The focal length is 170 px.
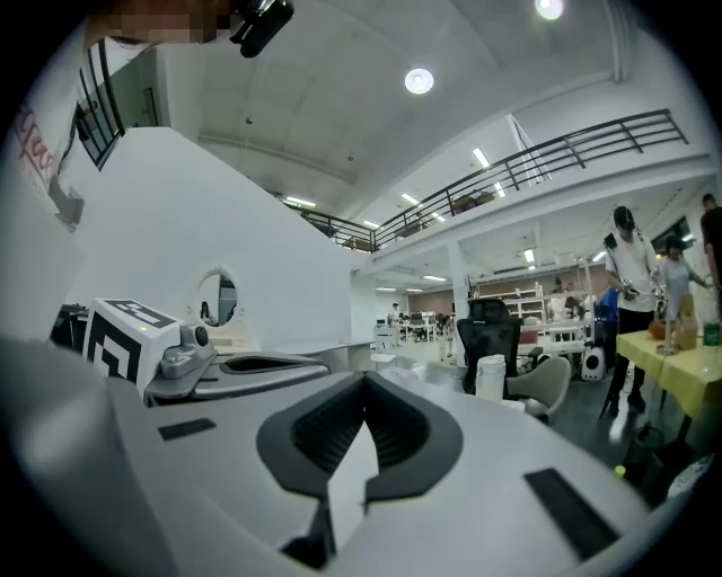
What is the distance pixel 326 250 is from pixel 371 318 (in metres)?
4.019

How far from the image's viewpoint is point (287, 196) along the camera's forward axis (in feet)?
20.222

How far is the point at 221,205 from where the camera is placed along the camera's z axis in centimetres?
163.0

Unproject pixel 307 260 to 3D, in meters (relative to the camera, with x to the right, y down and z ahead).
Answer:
(-0.766, -0.379, 2.208)

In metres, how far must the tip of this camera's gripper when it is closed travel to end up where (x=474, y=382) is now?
1.510

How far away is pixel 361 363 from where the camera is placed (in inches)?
78.13

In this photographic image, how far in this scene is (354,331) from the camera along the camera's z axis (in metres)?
5.520

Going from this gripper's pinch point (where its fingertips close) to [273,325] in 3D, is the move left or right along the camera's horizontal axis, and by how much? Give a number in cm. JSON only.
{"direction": "left", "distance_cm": 104.9}

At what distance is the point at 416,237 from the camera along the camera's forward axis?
3.672m

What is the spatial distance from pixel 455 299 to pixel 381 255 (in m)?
2.391

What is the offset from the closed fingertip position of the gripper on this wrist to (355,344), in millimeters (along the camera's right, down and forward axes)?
(-88, 573, 1760)

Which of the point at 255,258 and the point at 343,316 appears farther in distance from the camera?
the point at 343,316

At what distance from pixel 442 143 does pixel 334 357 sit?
5.450 metres

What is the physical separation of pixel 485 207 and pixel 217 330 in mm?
4243

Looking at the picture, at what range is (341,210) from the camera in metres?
7.059

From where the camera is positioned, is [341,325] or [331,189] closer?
[341,325]

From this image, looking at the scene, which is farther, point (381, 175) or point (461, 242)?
point (381, 175)

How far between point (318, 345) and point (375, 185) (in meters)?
5.663

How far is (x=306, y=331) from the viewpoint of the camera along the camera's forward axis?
2.038 meters

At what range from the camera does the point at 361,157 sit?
14.643ft

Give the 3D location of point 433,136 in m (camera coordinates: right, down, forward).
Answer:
(1.826, -4.013, 3.405)

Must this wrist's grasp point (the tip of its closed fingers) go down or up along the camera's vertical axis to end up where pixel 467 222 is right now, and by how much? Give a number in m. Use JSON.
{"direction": "up", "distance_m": 1.288}

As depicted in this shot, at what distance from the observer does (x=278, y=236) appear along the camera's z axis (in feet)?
6.593

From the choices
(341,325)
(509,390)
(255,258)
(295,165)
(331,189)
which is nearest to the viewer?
(509,390)

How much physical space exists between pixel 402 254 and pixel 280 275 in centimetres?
300.0

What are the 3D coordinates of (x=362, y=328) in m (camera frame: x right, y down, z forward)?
(-0.057, 1.355, 5.727)

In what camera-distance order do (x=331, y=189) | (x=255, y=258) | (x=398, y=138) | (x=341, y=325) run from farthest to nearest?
(x=331, y=189)
(x=398, y=138)
(x=341, y=325)
(x=255, y=258)
